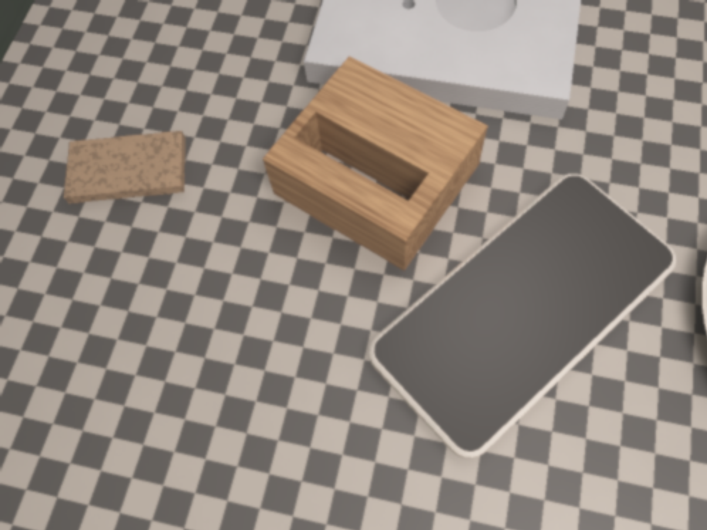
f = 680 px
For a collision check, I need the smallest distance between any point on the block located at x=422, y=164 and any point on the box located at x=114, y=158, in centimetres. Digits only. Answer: 4.7
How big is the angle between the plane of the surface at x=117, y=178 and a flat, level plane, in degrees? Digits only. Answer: 0
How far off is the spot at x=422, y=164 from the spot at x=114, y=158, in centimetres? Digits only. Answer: 16.4
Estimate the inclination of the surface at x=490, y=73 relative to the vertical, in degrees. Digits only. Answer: 90
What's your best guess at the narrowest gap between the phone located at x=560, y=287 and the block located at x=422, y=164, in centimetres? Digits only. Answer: 1.7
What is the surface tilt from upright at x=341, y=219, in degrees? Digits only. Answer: 0
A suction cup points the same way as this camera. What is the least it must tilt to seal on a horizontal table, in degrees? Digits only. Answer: 24
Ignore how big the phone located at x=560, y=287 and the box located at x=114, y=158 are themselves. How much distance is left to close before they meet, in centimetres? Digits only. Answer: 13.0
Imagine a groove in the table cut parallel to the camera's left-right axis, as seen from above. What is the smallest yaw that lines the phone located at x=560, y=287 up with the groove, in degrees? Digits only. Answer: 41
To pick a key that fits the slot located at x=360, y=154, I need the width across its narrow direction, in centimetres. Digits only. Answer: 1.8
